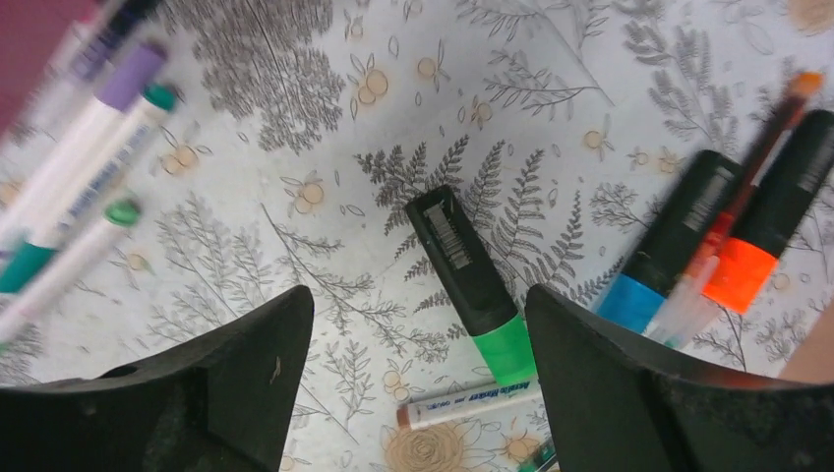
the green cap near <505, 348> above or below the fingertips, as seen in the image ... Below.
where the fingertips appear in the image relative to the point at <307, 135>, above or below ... Below.
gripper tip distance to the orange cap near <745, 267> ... 17.5 cm.
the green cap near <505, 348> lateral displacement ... Right: 4.2 cm.
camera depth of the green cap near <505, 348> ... 21.0 cm.
